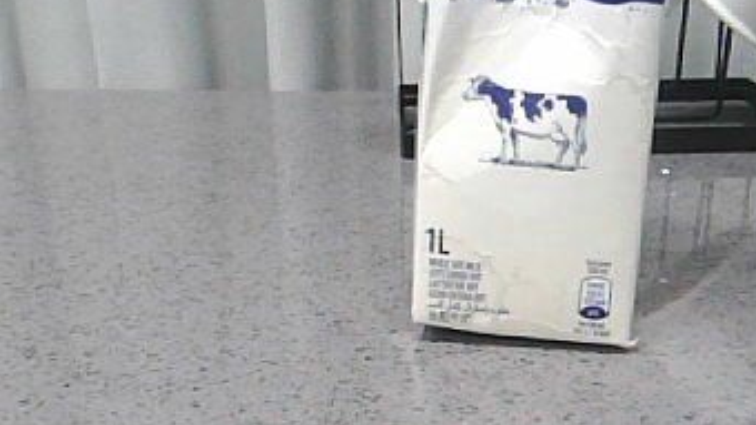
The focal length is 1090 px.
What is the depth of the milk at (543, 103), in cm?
33.4
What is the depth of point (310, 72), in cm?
76.1
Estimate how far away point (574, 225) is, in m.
0.345
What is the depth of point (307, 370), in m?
0.355
